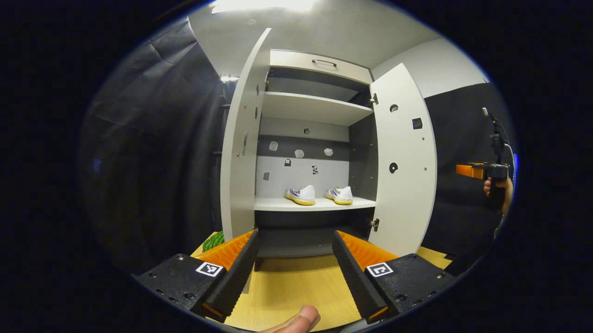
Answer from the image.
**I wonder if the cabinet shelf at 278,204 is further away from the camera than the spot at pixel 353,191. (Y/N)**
N

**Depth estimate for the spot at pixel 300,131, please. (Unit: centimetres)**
80.9 cm, roughly.

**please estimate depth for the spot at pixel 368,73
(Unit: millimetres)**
It's about 550 mm away.

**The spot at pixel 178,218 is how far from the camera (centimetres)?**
I'd estimate 57.5 cm.

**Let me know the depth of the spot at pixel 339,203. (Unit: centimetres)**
The spot at pixel 339,203 sits about 51.3 cm away.

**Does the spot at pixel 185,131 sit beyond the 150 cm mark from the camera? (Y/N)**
N

